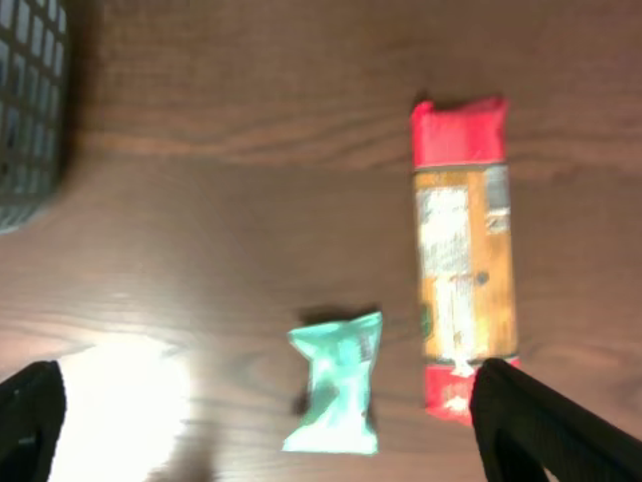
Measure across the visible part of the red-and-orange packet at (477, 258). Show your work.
Physical size ~ 8.6 cm
Opposite edges: (417, 260), (511, 257)
Size in the image = sqrt((511 - 417)**2 + (260 - 257)**2) = 94 px
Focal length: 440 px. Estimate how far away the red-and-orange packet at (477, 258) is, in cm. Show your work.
Depth = focal length * physical size / size in the image = 440 * 8.6 / 94 = 40.3 cm
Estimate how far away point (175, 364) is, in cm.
41.8
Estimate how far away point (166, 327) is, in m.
0.417
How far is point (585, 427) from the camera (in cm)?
6.8
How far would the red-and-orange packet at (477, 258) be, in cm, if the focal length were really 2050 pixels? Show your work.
Depth = focal length * physical size / size in the image = 2050 * 8.6 / 94 = 187.6 cm
